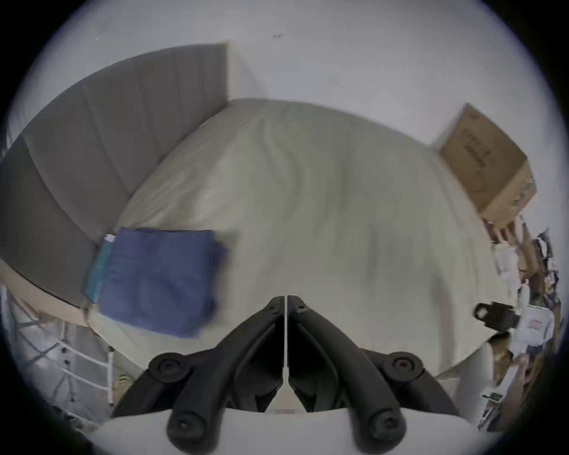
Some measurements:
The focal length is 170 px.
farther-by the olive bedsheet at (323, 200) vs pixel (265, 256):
9.0 cm
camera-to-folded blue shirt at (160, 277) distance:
22.0 cm
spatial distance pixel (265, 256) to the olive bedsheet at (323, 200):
18.8 cm
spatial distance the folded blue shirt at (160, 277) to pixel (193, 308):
8.0 cm
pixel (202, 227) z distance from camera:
30.0 cm
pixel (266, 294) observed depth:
25.0 cm
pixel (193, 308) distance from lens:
21.0 cm
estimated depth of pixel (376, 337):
22.3 cm
